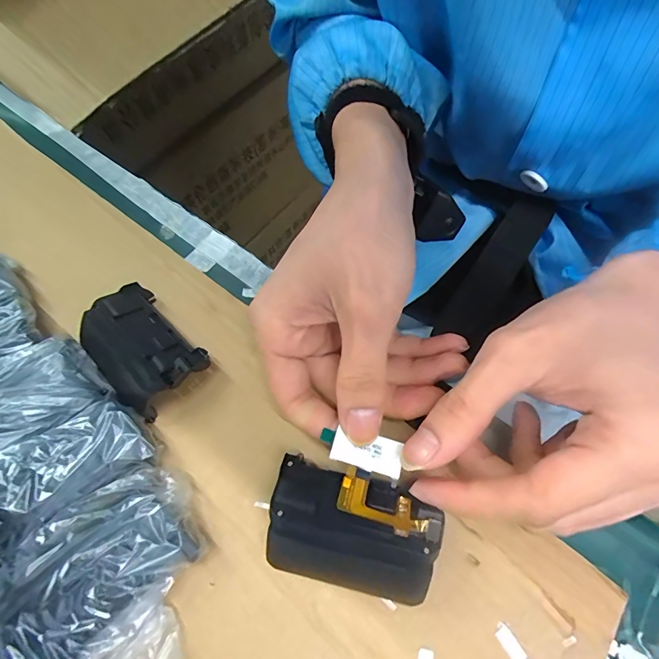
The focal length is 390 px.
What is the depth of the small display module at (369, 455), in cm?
17.5
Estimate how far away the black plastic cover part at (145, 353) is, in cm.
21.5
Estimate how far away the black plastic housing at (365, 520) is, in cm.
16.9
